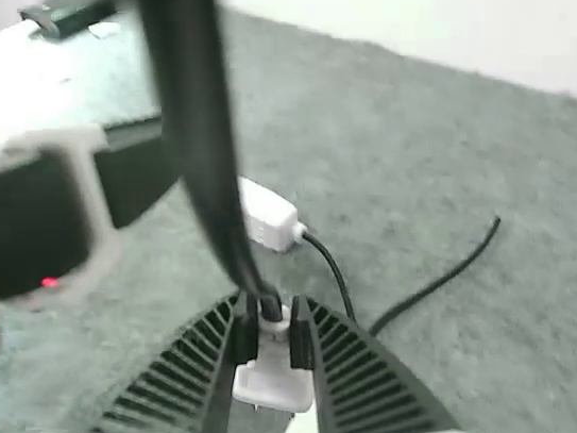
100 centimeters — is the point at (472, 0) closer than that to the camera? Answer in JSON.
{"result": true}
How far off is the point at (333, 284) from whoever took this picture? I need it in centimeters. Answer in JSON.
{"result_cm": 28.6}
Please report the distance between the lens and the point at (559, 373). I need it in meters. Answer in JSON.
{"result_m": 0.239}
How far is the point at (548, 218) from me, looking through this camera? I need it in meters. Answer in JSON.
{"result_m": 0.312}
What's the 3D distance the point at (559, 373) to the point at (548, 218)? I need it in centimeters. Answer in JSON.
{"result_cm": 11.2}
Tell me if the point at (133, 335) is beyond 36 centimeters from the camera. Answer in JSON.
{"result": false}
